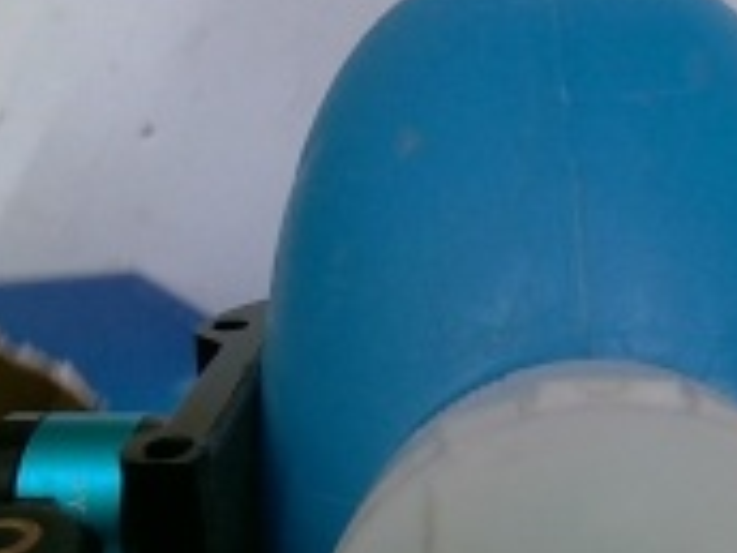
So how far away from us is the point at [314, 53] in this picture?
~41.7 centimetres
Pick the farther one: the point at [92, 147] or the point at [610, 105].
The point at [92, 147]
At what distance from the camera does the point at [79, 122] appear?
~43.9 centimetres
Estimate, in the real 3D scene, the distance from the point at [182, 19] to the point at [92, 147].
~7.0 centimetres
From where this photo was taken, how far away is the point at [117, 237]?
~44.0 centimetres
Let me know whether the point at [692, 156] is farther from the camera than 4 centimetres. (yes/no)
Yes
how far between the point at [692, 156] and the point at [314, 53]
~34.8 centimetres
